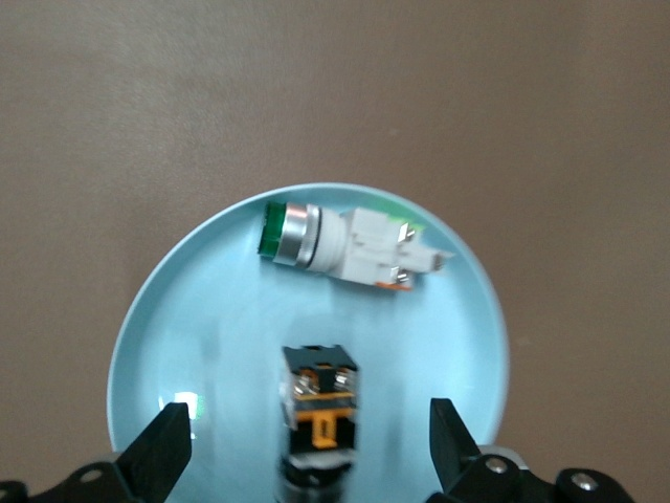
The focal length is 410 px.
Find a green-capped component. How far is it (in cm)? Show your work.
Location: (275, 210)
Endpoints: (267, 256), (277, 202)
Span in pixels = sqrt((277 - 267)**2 + (256 - 202)**2) = 55 px
True span ~ 2.3 cm
Depth = focal length * true span / span in pixels = 410 * 2.3 / 55 = 17.1 cm
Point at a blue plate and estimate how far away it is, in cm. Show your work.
Location: (213, 316)
Endpoints: (116, 343), (506, 343)
Span in pixels = 506 - 116 = 390 px
True span ~ 18.2 cm
Depth = focal length * true span / span in pixels = 410 * 18.2 / 390 = 19.1 cm
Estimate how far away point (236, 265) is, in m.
0.187
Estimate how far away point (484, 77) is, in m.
0.218
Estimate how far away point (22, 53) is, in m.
0.163
